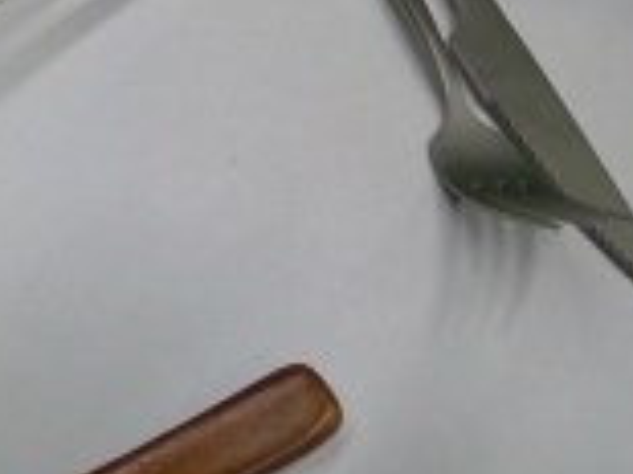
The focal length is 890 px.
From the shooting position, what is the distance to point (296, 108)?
0.753 ft

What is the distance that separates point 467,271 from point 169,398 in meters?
0.074

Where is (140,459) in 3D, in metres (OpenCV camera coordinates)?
(-0.031, 0.039, 0.154)

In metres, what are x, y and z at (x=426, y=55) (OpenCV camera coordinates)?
(0.029, -0.050, 0.249)

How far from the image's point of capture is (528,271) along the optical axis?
0.206 meters

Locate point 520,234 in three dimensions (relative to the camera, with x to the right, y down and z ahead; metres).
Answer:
(0.046, -0.001, 0.213)

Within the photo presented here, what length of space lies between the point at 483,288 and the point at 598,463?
0.140ft

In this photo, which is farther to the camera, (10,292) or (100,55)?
(100,55)

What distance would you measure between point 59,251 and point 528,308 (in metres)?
0.102

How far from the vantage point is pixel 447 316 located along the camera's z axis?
0.636ft

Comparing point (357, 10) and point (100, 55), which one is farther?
point (357, 10)

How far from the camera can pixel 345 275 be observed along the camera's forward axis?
0.643 feet

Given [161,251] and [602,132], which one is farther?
[602,132]

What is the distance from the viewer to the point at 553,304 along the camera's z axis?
201 millimetres

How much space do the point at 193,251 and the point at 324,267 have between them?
2.9 cm

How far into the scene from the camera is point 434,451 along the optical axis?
17.2 cm

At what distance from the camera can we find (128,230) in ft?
0.633

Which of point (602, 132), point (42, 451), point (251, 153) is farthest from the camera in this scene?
point (602, 132)

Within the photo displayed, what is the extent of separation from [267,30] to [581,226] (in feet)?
0.322

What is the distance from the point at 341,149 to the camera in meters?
0.222

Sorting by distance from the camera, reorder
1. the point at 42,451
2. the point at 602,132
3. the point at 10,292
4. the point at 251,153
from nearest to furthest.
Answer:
the point at 42,451 → the point at 10,292 → the point at 251,153 → the point at 602,132

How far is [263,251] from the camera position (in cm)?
19.6
